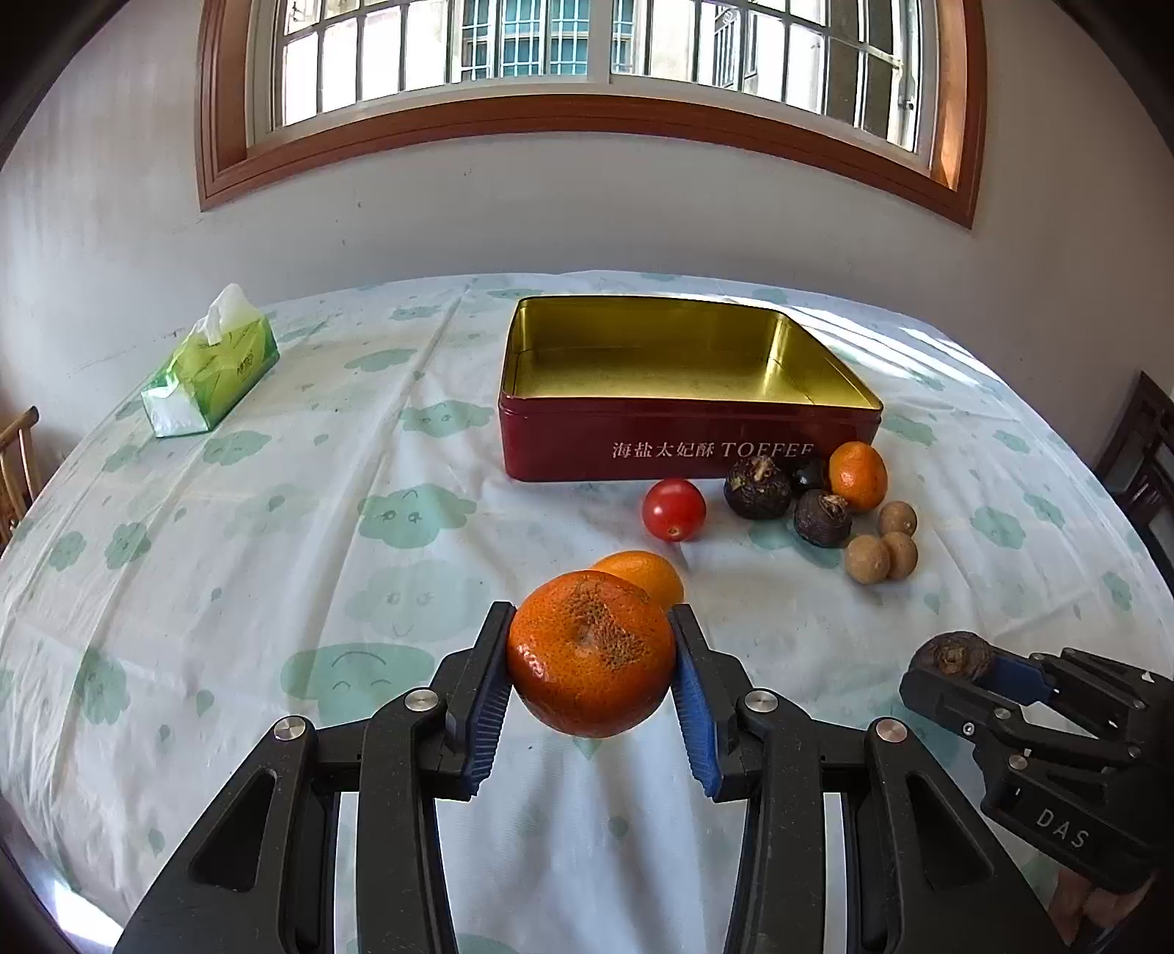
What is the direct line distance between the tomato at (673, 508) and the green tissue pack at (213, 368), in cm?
39.4 cm
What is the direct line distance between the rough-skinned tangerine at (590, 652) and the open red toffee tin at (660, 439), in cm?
16.1 cm
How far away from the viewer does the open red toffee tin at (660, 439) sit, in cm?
23.5 cm
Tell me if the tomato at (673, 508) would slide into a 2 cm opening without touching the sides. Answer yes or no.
no
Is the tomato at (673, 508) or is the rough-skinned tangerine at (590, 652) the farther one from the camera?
the tomato
